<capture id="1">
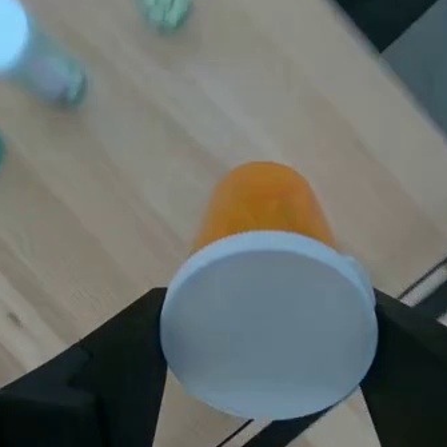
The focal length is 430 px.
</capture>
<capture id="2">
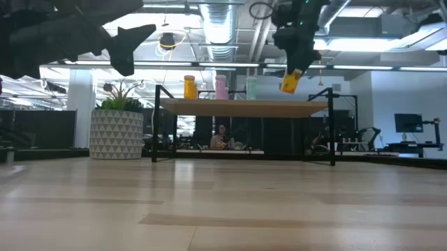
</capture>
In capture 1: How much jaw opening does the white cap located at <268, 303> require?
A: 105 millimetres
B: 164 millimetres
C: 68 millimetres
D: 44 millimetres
D: 44 millimetres
